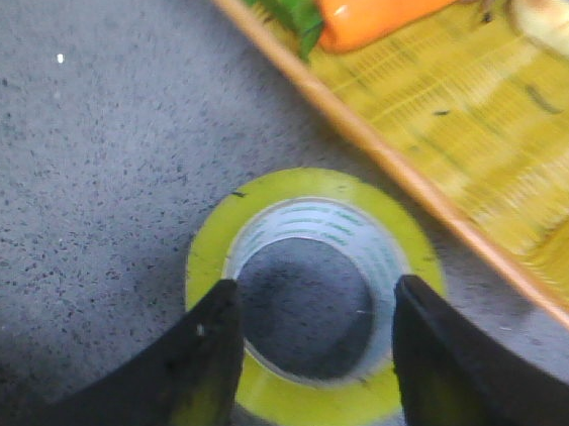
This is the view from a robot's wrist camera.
<question>With pixel columns counted from the left edge, is the centre column minus the yellow basket at 511,138's column positive or negative?</question>
<answer>negative</answer>
<question>Using the usual image convention with the origin at the top-left corner, which has a smaller row index: the orange carrot at 363,8 or the tape at 322,205?</question>
<answer>the orange carrot</answer>
<question>Sliding a ruler held flat across the picture from its top edge downward, which of the tape at 322,205 or the orange carrot at 363,8 does the ruler reach first?</question>
<answer>the orange carrot</answer>
